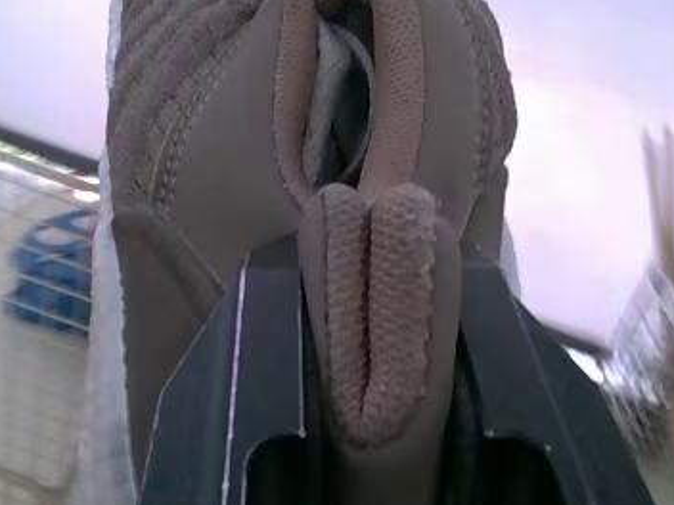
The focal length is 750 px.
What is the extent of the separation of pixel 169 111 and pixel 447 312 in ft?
0.218

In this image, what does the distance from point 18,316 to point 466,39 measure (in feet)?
1.593

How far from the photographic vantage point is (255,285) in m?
0.077

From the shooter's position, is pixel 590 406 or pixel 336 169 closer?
pixel 590 406

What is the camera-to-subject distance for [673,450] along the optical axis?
0.507 meters

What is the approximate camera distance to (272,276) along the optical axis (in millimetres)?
79

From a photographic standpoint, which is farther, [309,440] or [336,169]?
[336,169]

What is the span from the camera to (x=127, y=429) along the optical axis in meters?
0.108

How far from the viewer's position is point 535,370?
0.068 m

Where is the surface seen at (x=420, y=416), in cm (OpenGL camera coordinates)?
(0.7, -1.4, -6.6)

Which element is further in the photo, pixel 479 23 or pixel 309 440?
pixel 479 23

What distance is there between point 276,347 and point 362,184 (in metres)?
0.027

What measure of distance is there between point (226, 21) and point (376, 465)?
0.083 m

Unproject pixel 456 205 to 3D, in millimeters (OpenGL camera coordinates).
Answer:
(15, 6, -95)

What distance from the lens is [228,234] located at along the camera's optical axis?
103 mm

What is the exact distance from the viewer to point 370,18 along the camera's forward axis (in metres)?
0.107

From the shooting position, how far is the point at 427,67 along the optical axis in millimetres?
101

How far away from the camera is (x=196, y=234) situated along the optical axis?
107 millimetres

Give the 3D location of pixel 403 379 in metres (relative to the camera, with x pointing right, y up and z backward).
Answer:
(0.006, -0.011, -0.066)

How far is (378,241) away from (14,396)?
17.54 inches

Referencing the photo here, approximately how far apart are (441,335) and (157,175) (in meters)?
0.061
